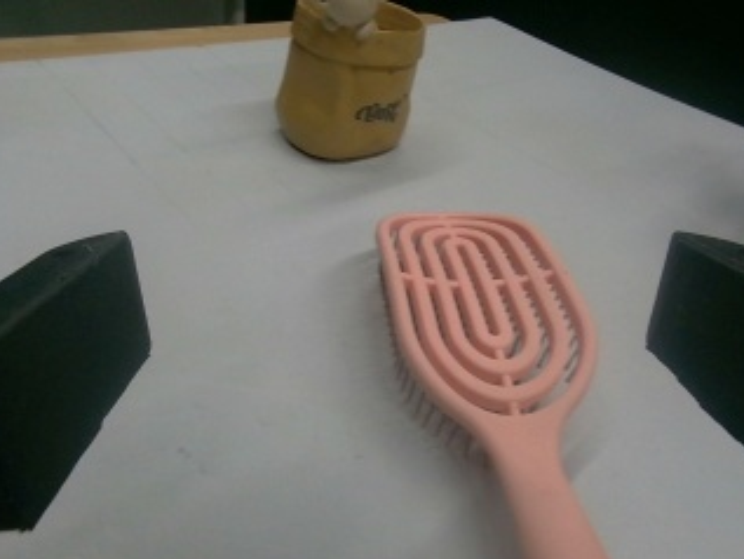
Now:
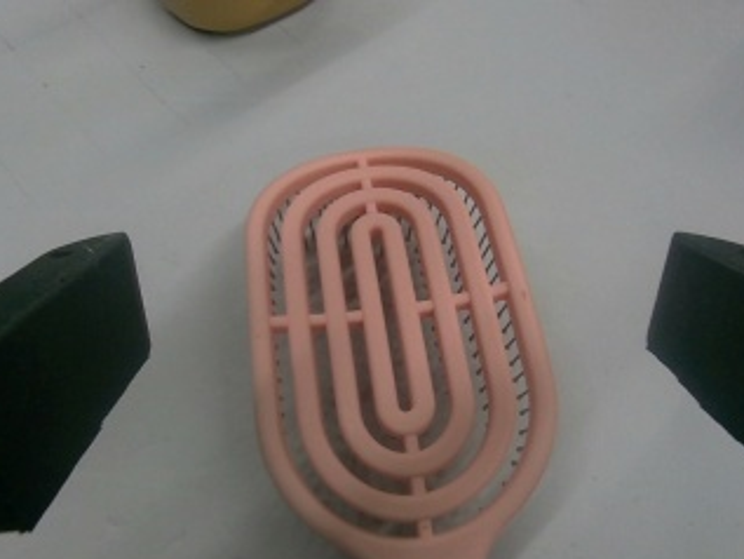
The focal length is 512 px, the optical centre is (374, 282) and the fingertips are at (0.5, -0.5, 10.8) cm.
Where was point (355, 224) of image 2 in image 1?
[445, 241]
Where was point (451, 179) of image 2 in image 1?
[505, 226]
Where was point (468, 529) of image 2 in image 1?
[543, 412]
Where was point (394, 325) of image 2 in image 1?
[480, 291]
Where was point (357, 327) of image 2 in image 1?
[456, 290]
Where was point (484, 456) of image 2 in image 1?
[548, 370]
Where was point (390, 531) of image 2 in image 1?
[491, 409]
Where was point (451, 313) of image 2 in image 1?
[518, 287]
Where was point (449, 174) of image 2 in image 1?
[503, 224]
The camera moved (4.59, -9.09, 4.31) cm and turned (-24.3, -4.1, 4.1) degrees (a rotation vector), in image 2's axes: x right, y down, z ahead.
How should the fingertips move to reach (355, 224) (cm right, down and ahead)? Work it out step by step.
In image 1: (445, 241)
Lens distortion: small
Corrected for the turn = (445, 241) rotated by (24.3, 4.1, -4.1) degrees = (484, -10)
Disparity in y = -10 - 224 = -234 px
Pixels from centre = -10 - 282 = -292 px
Depth = (focal length * move down - pixels from centre * move ahead) / disparity = (512 * (-9.09) - (-292) * 4.31) / (-234) = (-4654.08 - (-1258.52)) / (-234) = -3395.56 / (-234) = 14.5 cm
Right of the camera = (x - centre x) * depth / focal length = (355 - 374) * 14.5 / 512 = -0.5 cm
Down from the camera = (y - centre y) * depth / focal length = (224 - 282) * 14.5 / 512 = -1.6 cm
From the fingertips = (right, down, depth) - fingertips = (-0.5, -1.6, 14.5) - (0.5, -0.5, 10.8) = (-1.0, -1.1, 3.7) cm
Between the fingers? no
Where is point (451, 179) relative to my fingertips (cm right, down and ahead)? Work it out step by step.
In image 1: (505, 226)
Lens distortion: small
Corrected for the turn = (505, 226) rotated by (24.3, 4.1, -4.1) degrees = (556, -38)
Disparity in y = -38 - 179 = -217 px
Pixels from centre = -38 - 282 = -320 px
Depth = (focal length * move down - pixels from centre * move ahead) / disparity = (512 * (-9.09) - (-320) * 4.31) / (-217) = (-4654.08 - (-1379.2)) / (-217) = -3274.88 / (-217) = 15.1 cm
Right of the camera = (x - centre x) * depth / focal length = (451 - 374) * 15.1 / 512 = 2.3 cm
Down from the camera = (y - centre y) * depth / focal length = (179 - 282) * 15.1 / 512 = -3.0 cm
From the fingertips = (right, down, depth) - fingertips = (2.3, -3.0, 15.1) - (0.5, -0.5, 10.8) = (1.8, -2.5, 4.3) cm
Between the fingers? no
